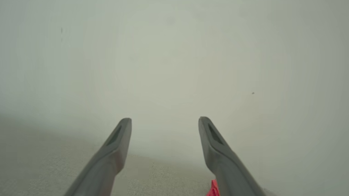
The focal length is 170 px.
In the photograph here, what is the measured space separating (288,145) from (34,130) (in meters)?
0.704

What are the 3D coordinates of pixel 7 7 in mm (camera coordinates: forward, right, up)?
(495, -495, 271)

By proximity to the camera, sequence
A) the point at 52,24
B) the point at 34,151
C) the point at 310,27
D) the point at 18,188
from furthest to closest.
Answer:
the point at 52,24 > the point at 310,27 > the point at 34,151 > the point at 18,188

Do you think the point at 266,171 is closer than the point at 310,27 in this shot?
No

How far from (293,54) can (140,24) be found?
0.406 metres

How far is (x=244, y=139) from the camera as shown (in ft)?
1.650

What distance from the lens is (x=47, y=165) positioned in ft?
0.966

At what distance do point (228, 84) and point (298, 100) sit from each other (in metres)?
0.197

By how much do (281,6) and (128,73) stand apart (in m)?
0.426

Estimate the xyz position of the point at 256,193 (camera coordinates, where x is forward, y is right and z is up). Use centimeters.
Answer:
(5.8, 3.0, -3.5)

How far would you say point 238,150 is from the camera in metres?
0.512

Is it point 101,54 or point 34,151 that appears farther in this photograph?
point 101,54

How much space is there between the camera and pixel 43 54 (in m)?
0.513

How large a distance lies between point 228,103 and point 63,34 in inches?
20.24

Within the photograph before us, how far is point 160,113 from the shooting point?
1.681ft

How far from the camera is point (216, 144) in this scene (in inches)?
3.35

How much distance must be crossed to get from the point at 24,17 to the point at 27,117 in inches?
12.78

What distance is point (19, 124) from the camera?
1.331 feet

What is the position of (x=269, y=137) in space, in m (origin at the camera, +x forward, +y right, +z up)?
(0.494, 0.287, -0.119)

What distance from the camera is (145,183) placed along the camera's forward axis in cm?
31.9

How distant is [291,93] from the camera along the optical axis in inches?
18.30

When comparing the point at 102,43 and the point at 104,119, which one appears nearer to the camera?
the point at 102,43

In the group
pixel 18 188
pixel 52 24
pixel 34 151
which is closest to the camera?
pixel 18 188
